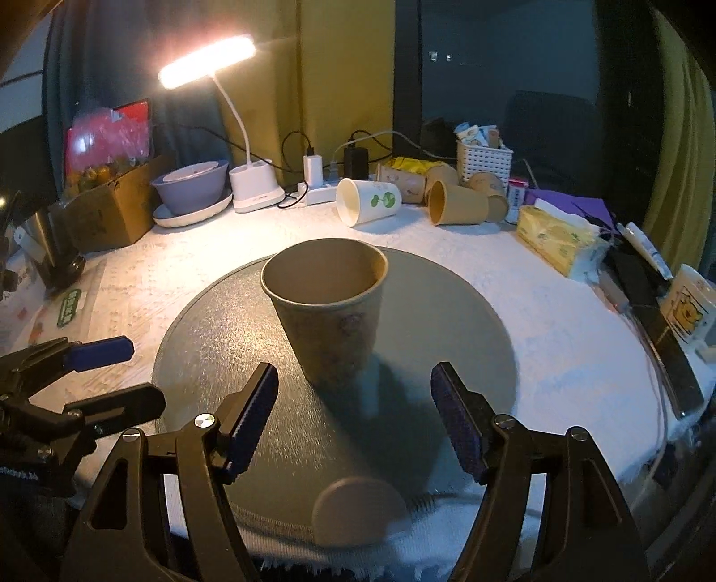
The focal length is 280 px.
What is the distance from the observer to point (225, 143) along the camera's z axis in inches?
18.62

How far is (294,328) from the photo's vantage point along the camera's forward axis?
14.2 centimetres

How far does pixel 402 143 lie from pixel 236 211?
372 millimetres

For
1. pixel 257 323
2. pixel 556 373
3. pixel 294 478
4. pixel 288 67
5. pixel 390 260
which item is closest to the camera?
pixel 294 478

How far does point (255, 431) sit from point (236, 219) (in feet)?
1.424

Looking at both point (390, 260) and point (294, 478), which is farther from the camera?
point (390, 260)

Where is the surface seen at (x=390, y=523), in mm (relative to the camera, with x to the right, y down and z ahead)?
(19, 120, 104)

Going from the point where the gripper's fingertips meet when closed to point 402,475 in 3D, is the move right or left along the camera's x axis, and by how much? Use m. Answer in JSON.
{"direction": "right", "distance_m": 0.026}

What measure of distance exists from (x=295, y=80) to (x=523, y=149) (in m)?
0.713

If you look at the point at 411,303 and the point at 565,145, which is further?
the point at 565,145

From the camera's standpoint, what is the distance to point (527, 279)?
0.915ft

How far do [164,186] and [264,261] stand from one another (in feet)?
0.956

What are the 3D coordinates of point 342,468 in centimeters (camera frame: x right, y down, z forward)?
(-0.7, 10.2, 13.5)

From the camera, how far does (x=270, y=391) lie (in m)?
0.103

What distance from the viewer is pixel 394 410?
0.166 metres

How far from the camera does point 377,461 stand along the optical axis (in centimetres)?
13.8

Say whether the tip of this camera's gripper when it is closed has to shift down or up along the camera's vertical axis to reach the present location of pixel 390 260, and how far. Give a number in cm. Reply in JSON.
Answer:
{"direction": "up", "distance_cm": 7.3}

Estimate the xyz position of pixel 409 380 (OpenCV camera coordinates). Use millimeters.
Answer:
(39, 62, 184)

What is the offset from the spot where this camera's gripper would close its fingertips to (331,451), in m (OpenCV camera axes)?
(-0.015, 0.059, 0.015)

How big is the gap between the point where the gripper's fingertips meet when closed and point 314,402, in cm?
6.3

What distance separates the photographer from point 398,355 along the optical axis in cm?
20.3

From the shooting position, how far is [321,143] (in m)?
0.489

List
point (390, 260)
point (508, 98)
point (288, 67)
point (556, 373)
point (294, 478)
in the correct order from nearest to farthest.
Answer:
point (294, 478) → point (556, 373) → point (390, 260) → point (288, 67) → point (508, 98)

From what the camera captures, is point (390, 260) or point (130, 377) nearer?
point (130, 377)

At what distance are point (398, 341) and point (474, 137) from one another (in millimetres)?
442

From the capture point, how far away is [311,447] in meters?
0.146

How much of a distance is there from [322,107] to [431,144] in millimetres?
280
